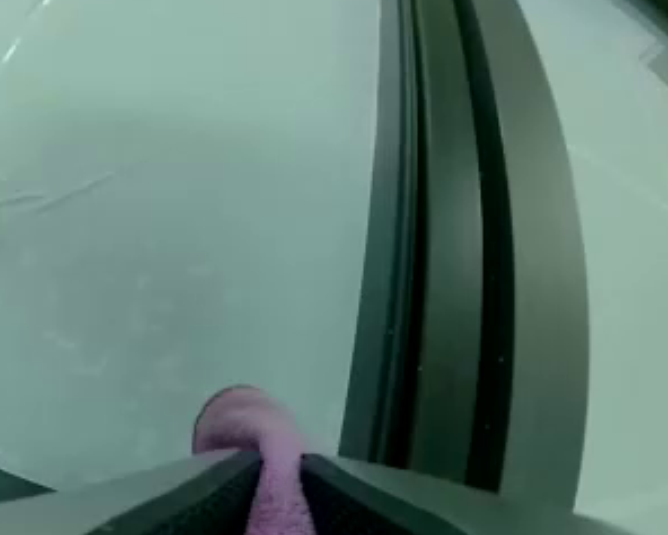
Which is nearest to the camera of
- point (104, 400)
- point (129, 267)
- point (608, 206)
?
point (104, 400)

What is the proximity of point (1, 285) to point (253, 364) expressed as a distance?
19.6 cm

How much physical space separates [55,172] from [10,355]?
141 millimetres

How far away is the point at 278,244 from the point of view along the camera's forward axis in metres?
0.231

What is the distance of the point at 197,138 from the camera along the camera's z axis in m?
0.240

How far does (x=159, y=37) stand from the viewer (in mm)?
260

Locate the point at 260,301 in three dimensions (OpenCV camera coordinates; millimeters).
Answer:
(-48, 22, 218)

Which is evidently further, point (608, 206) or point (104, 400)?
point (608, 206)

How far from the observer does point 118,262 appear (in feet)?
0.669

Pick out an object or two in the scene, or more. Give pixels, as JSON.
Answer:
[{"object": "mullion", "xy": [443, 165]}]

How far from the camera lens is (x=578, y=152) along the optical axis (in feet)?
1.044

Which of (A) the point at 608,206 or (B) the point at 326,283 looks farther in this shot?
(A) the point at 608,206

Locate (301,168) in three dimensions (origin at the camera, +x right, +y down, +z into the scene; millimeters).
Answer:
(-24, -75, 251)

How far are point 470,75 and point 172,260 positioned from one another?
9.14 inches

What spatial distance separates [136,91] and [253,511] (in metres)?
0.305

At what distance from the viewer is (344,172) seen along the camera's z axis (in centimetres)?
25.7

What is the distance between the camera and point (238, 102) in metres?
0.256

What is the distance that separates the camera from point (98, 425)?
0.173 m
